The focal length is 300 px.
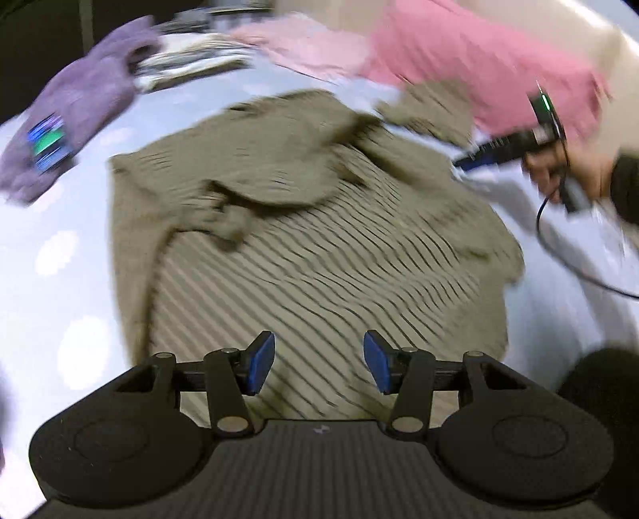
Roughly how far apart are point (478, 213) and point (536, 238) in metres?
0.126

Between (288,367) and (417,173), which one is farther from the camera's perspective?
(417,173)

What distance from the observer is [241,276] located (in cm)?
25.5

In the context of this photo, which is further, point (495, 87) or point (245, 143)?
point (495, 87)

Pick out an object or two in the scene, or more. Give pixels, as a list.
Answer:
- pale blue dotted bed sheet [60, 279]
- dark-clothed knee [599, 383]
- purple garment [80, 111]

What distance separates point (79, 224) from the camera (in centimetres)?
26.4

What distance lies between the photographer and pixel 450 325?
0.839 feet

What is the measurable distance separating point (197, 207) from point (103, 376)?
0.196m

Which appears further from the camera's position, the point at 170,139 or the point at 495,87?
the point at 495,87

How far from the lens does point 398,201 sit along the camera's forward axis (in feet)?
1.178

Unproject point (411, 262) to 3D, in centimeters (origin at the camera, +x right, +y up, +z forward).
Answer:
(9.2, -1.3, 30.0)

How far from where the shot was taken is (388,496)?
3.6cm

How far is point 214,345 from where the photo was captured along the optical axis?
211 millimetres

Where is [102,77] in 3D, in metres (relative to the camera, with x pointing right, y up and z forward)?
(-0.469, 0.366, 0.396)

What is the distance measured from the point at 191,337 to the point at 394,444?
0.205 metres

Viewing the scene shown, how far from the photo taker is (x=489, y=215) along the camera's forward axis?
379 mm

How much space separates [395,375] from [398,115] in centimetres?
54.8

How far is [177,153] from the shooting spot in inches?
13.42
